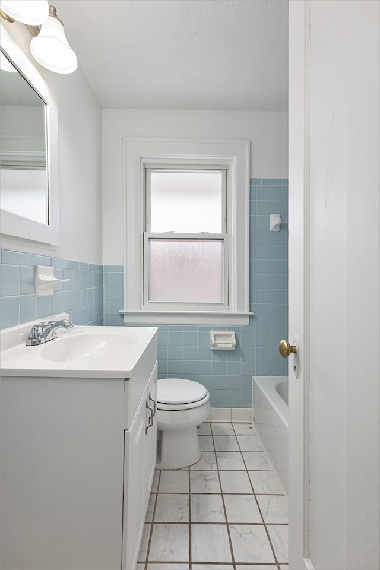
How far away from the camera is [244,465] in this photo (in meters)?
1.60

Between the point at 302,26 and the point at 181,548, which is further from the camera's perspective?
the point at 181,548

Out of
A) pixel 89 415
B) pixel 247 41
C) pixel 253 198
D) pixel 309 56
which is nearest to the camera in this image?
pixel 309 56

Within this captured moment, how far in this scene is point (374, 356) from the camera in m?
0.40

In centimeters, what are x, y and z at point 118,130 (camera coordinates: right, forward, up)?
(-55, 208, 118)

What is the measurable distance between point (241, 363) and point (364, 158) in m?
1.89

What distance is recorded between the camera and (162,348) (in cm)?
210

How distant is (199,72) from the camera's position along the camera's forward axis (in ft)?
5.57

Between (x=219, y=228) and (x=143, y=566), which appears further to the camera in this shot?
(x=219, y=228)

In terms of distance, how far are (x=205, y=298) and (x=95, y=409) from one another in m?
1.52

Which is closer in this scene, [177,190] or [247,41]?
[247,41]

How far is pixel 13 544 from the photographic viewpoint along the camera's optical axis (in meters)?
0.76

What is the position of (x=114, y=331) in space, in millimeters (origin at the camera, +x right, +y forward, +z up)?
(-356, 1287, -218)

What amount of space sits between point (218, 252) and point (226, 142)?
0.83 m

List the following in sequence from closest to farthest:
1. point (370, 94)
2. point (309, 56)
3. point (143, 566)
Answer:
point (370, 94) < point (309, 56) < point (143, 566)

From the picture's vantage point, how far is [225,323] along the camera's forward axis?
6.94 ft

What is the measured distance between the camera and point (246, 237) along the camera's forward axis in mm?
2111

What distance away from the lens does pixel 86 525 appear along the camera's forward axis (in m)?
0.76

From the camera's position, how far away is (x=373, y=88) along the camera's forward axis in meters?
0.41

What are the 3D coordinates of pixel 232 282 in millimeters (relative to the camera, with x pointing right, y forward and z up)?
(335, 2143, 16)

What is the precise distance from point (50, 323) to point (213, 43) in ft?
5.50

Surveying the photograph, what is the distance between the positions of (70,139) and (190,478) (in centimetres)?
197

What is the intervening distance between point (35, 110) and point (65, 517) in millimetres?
1452
